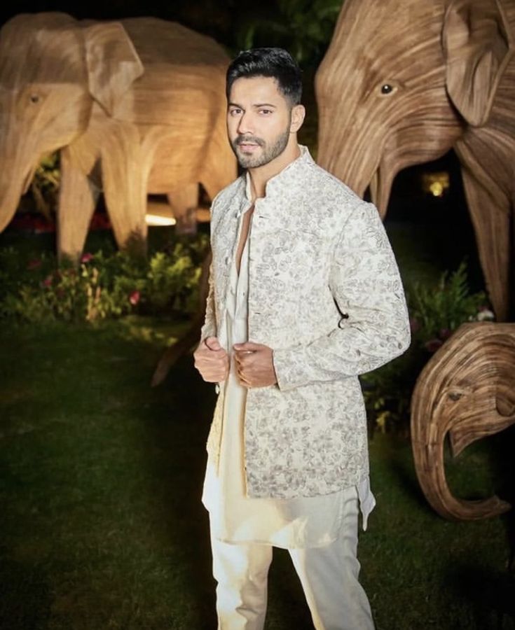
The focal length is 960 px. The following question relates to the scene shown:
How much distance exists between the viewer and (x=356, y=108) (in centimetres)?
348

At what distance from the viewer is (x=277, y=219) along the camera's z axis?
2.18 meters

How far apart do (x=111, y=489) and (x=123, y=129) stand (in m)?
3.69

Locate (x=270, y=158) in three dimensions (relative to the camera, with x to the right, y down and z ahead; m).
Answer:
(0.03, -0.35, 2.14)

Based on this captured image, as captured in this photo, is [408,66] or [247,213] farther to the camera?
[408,66]

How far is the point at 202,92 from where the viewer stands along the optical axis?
755 centimetres

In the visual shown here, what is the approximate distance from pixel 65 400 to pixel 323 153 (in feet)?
8.43

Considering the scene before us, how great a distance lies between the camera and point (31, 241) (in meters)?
9.82

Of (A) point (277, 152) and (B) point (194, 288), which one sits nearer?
(A) point (277, 152)

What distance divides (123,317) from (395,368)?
3.15m

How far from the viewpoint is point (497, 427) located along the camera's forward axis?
3.17 m

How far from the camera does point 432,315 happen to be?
5086 mm

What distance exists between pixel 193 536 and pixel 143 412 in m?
1.51

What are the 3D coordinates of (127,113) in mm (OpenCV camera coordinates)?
(-978, -1517, 7215)

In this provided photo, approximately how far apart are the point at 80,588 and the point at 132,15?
1043 centimetres

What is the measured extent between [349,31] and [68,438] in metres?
2.50

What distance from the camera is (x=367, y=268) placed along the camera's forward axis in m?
2.11

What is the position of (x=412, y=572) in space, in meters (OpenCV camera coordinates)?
(0.56, 0.94, 3.50)

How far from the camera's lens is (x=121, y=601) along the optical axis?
10.9ft

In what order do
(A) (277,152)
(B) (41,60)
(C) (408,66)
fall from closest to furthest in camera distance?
(A) (277,152)
(C) (408,66)
(B) (41,60)

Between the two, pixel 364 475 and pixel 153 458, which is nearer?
pixel 364 475

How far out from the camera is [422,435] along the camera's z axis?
3.04m

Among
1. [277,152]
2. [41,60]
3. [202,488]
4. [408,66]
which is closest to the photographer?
[277,152]
